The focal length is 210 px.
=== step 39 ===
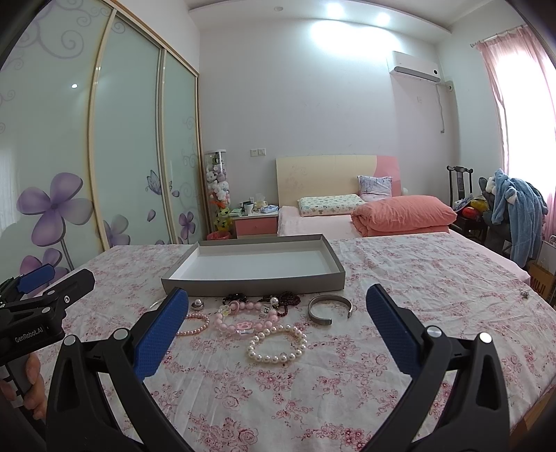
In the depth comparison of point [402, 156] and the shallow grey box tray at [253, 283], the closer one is the shallow grey box tray at [253, 283].
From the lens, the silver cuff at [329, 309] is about 296 mm away.
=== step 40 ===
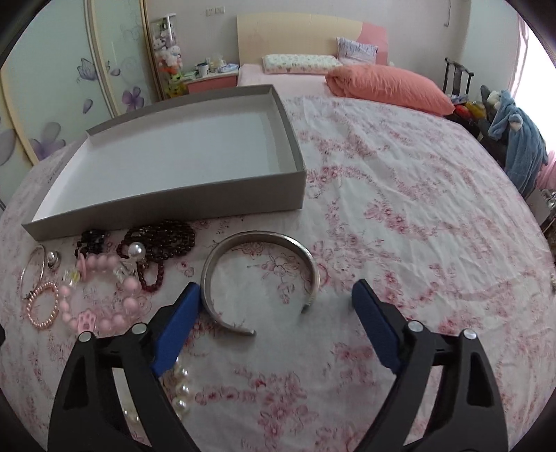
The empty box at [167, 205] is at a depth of 129 mm.
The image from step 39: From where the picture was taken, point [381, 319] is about 85 mm away.
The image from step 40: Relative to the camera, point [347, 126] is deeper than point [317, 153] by 39 mm.
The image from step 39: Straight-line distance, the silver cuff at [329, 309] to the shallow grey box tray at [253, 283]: 126 mm.
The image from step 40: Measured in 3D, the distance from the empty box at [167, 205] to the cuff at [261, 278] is 78 mm.
